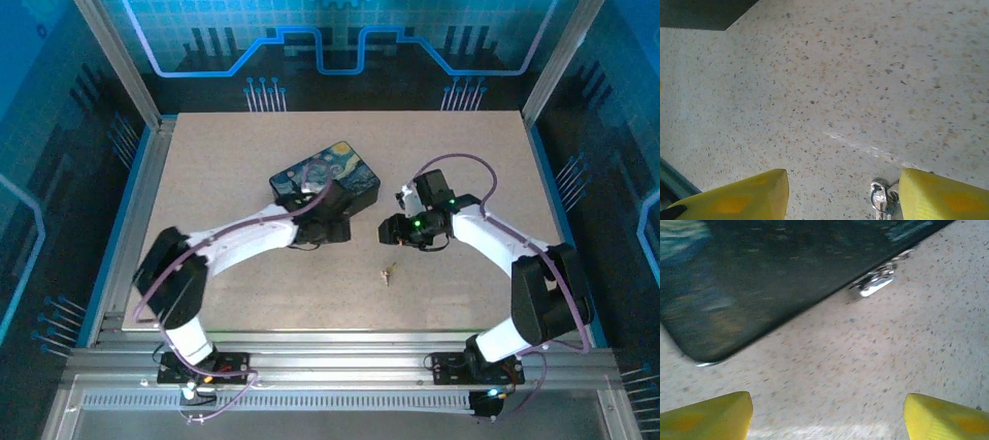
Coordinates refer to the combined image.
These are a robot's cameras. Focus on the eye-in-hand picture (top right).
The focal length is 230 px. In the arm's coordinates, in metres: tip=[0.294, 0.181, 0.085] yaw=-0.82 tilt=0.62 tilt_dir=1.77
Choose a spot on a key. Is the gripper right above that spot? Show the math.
Key: at (882, 204)
Where the gripper would land: (901, 130)
Error right in the picture ≈ -0.013 m
Error up in the picture ≈ -0.059 m
Picture right, in the arm's axes = (cos(yaw), sin(yaw)) = (cos(-0.82), sin(-0.82)) = (0.682, -0.731)
Picture up, in the arm's axes = (-sin(yaw), cos(yaw)) = (0.731, 0.682)
Move = error right × picture right + error up × picture up = -0.013 × (0.682, -0.731) + (-0.059) × (0.731, 0.682) = (-0.052, -0.031) m
New position = tip + move = (0.294, 0.181) + (-0.052, -0.031) = (0.242, 0.150) m
Distance to move = √((-0.052)² + (-0.031)²) = 0.061 m
Lined up (within 0.02 m)? 0.061 ≥ 0.02, so no
